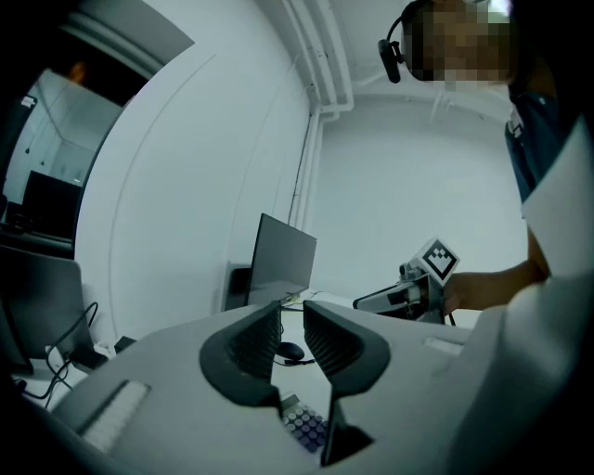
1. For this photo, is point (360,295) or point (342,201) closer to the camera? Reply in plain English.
It's point (360,295).
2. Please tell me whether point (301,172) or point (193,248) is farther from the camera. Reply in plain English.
point (301,172)
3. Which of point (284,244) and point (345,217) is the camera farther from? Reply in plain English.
Point (345,217) is the more distant one.
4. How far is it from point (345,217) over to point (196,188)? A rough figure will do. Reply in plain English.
~1212 millimetres
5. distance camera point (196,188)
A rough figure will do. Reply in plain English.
Estimated at 422 millimetres.
